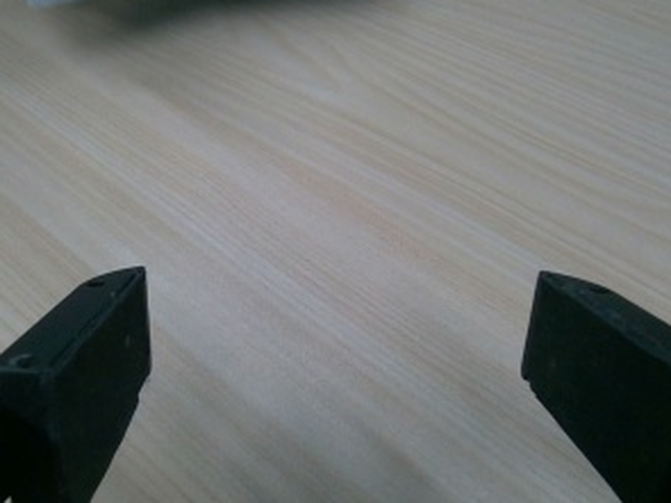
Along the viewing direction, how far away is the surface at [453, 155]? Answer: 0.206 meters
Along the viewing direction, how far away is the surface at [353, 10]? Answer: 0.263 meters
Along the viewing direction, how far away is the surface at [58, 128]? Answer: 0.181 meters
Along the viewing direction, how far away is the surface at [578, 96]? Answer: 0.247 meters
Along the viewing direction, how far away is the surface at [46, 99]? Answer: 0.189 meters
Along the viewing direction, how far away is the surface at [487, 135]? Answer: 0.218 meters
